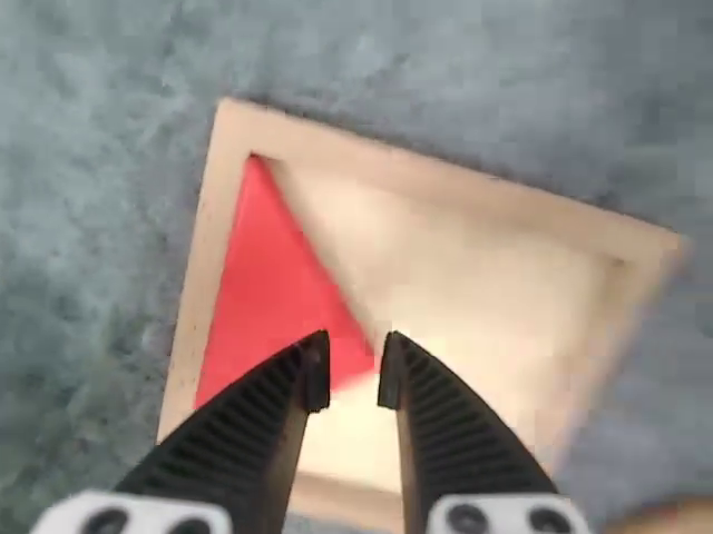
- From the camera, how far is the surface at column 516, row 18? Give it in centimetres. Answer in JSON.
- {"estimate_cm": 11.7}
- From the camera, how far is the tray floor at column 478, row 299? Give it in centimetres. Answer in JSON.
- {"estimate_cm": 14.0}
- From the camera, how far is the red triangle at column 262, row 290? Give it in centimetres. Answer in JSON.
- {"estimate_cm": 14.4}
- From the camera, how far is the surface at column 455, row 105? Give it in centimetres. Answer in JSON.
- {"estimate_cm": 12.5}
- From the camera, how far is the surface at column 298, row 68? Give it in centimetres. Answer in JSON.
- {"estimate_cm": 12.4}
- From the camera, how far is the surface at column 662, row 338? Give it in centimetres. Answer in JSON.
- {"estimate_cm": 14.7}
